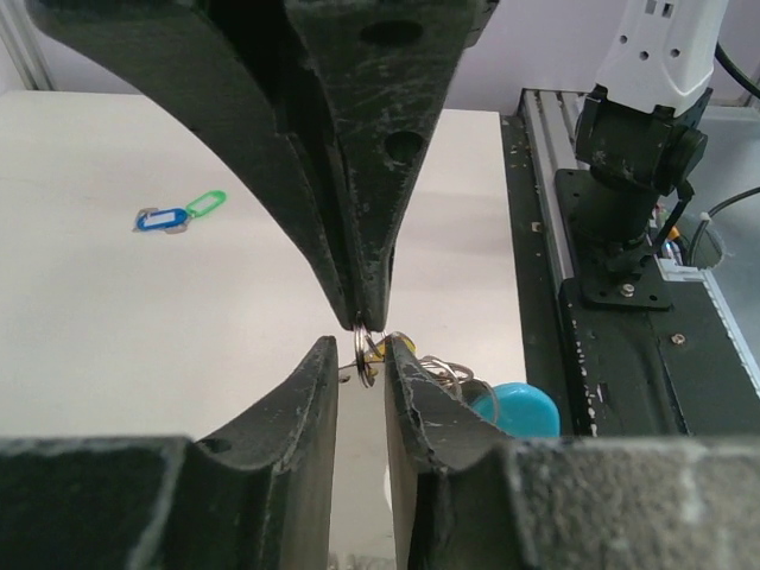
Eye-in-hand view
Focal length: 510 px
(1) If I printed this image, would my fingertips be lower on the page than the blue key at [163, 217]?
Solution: Yes.
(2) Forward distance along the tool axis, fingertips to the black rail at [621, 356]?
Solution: Looks like 4.7 in.
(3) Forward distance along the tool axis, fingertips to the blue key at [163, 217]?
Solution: Looks like 11.6 in.
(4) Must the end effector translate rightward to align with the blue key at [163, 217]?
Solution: no
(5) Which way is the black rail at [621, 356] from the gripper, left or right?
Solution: The answer is right.
